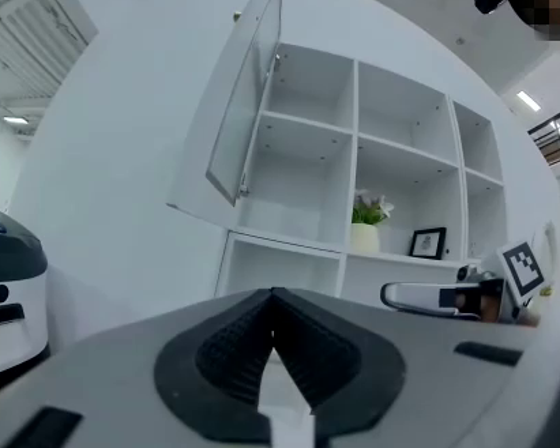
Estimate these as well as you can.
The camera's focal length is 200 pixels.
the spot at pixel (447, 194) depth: 23.7in
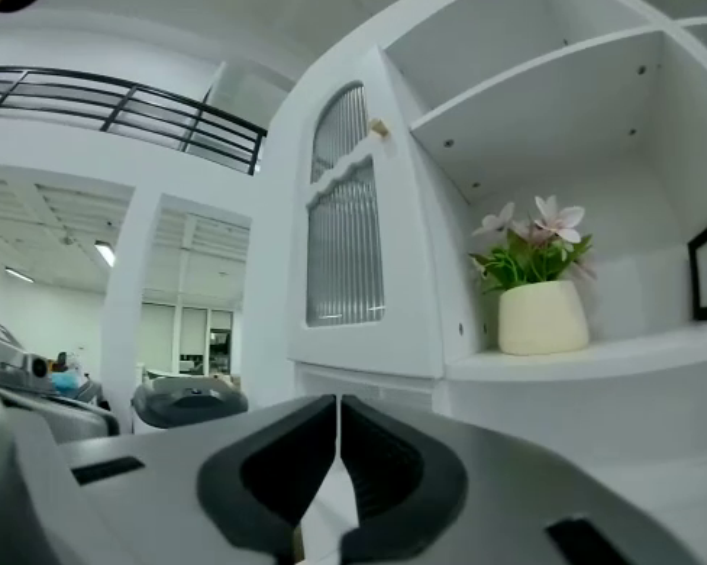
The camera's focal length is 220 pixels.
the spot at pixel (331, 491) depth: 12.1in
